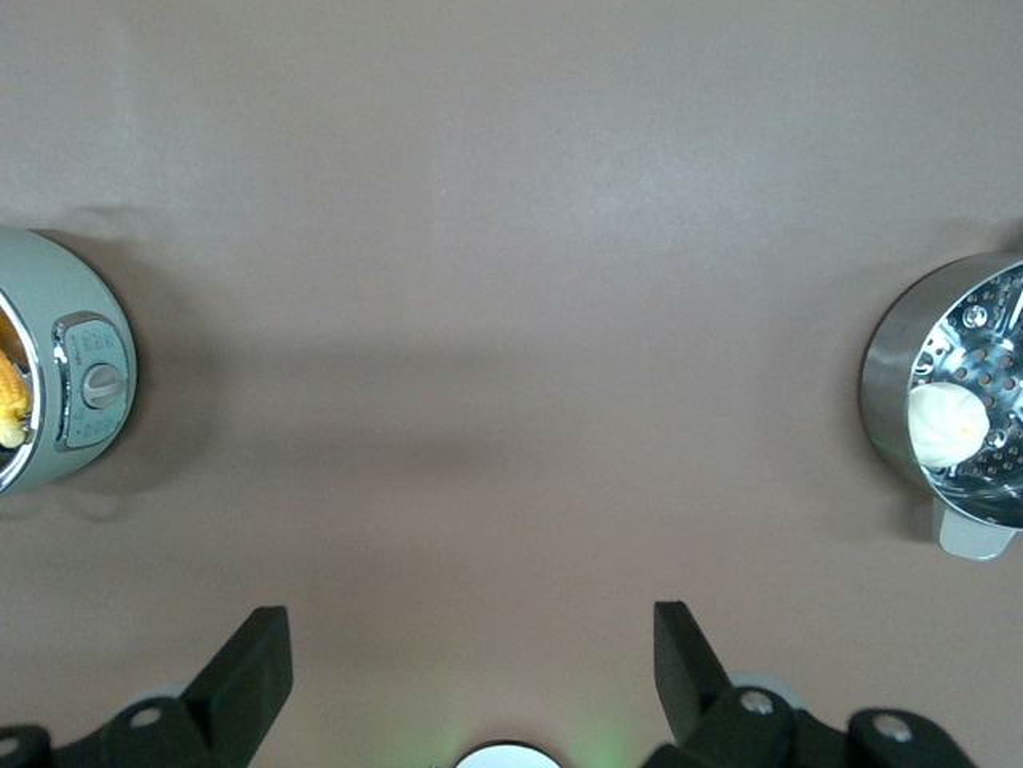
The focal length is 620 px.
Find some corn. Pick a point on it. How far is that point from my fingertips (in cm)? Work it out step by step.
Where the fingertips would meet: at (474, 611), depth ≈ 16.4 cm
Corn: at (16, 399), depth ≈ 50.4 cm
Forward = object depth - fingertip depth = 50.4 - 16.4 = 34.0 cm
Right of the fingertips ≈ -39.9 cm
Down from the fingertips ≈ -4.9 cm
Distance = sqrt(forward^2 + right^2 + down^2) = sqrt(34.0^2 + (-39.9)^2 + (-4.9)^2) = 52.6 cm
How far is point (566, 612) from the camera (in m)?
0.650
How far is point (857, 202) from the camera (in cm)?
55.3
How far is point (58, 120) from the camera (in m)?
0.577
